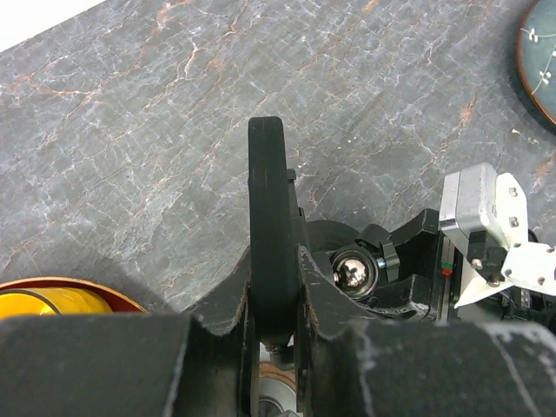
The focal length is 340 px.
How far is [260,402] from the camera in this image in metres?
0.31

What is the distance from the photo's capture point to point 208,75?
37.5 cm

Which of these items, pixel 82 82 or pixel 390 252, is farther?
pixel 82 82

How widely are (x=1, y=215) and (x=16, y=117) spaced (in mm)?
107

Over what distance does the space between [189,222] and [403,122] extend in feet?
0.83

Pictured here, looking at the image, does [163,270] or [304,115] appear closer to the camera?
[163,270]

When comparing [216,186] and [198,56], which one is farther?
[198,56]

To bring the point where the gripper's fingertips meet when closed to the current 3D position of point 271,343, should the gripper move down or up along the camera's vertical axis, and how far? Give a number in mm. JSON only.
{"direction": "down", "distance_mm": 24}

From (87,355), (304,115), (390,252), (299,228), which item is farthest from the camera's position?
(304,115)

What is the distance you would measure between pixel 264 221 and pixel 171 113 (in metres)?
0.31

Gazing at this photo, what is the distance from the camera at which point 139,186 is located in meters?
0.35

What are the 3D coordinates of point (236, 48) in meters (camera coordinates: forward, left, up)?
(0.382, 0.052, 0.182)

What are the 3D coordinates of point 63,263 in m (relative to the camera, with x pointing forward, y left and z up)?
(0.337, 0.219, -0.054)

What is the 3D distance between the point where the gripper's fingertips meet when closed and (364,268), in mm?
46

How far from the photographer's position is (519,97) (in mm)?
378

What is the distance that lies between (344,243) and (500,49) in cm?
29.7

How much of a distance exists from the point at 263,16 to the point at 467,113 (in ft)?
0.84

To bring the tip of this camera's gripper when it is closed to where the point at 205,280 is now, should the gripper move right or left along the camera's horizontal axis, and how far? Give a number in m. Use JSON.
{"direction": "left", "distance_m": 0.075}

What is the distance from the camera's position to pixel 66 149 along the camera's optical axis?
357mm

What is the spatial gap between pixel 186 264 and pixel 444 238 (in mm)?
237

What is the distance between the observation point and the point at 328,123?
14.50 inches

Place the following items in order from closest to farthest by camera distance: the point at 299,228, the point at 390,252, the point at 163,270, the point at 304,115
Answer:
the point at 299,228
the point at 390,252
the point at 163,270
the point at 304,115

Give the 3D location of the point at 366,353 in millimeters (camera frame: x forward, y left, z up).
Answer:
(36, -9, -15)

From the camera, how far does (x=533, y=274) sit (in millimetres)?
154

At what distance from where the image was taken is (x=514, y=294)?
216 mm

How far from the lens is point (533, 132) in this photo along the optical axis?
371mm

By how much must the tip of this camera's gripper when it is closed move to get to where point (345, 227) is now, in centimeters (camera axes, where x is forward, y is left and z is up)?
(19.1, -6.4, 0.1)
